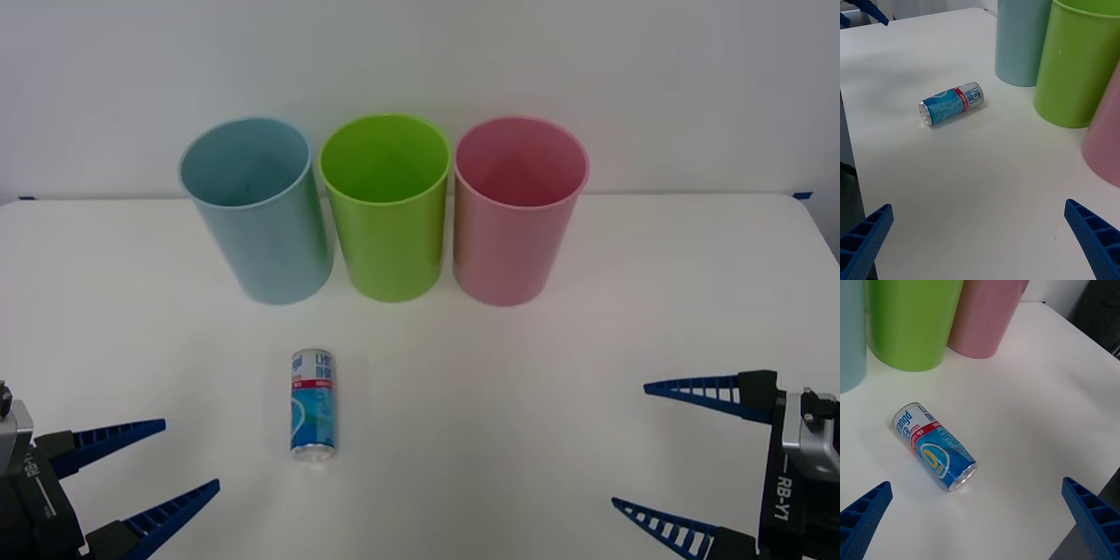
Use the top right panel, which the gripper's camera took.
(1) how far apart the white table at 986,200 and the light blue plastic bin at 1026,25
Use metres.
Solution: 0.358 metres
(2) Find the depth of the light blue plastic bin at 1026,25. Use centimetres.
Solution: 47.6 centimetres
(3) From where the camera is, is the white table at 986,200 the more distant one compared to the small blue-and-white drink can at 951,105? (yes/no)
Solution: no
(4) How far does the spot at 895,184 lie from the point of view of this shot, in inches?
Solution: 14.9 inches
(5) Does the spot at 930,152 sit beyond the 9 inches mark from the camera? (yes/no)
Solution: yes
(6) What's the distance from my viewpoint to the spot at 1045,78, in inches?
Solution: 17.9 inches
